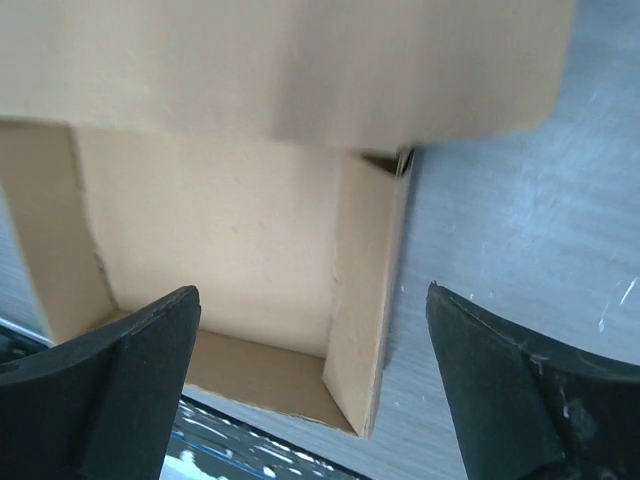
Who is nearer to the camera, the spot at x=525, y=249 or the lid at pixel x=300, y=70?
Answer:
lid at pixel x=300, y=70
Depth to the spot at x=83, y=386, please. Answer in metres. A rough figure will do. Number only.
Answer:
0.08
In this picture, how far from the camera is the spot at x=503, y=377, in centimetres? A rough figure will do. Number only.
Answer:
9
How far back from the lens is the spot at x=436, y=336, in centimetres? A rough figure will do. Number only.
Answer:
14
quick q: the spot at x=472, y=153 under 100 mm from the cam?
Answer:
no
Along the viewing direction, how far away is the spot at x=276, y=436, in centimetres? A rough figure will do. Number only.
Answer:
39
